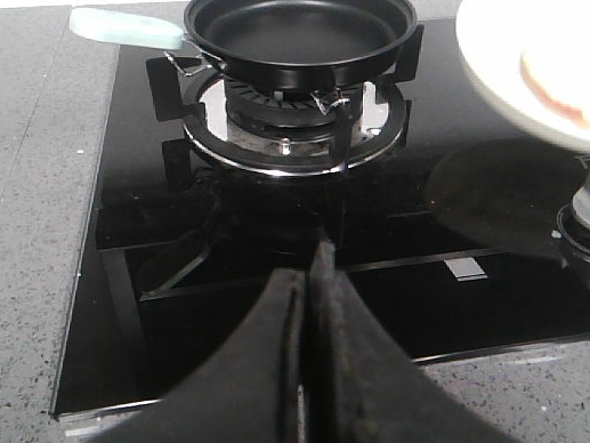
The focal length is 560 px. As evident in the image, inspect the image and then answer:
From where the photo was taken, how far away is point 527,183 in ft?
1.27

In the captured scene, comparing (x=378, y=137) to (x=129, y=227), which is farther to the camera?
(x=378, y=137)

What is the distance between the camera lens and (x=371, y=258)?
33.2 centimetres

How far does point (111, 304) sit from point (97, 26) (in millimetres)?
155

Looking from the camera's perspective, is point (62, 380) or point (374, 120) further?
point (374, 120)

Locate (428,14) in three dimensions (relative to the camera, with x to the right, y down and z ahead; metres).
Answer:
(0.154, -0.239, 0.629)

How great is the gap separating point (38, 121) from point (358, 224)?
0.901ft

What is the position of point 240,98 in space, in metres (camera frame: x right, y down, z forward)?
(-0.040, -0.090, 0.407)

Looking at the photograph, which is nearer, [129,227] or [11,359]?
[11,359]

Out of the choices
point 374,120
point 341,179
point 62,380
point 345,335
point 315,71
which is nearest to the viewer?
point 345,335

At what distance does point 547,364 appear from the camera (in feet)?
0.93

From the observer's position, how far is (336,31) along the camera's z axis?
0.44m

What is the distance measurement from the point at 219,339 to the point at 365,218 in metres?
0.12

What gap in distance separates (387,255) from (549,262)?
0.314 feet

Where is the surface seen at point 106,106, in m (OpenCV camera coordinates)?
(-0.157, -0.096, 0.469)

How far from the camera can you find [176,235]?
1.137 feet

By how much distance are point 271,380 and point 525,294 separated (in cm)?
27.1

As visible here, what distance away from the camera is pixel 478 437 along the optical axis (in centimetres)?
6.4

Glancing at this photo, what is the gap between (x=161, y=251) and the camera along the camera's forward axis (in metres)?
0.34

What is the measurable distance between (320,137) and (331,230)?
8.5cm

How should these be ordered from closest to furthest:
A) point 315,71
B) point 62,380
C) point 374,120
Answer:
point 62,380 < point 315,71 < point 374,120

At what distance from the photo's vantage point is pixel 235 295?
0.31 m

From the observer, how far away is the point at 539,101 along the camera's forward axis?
1.101ft
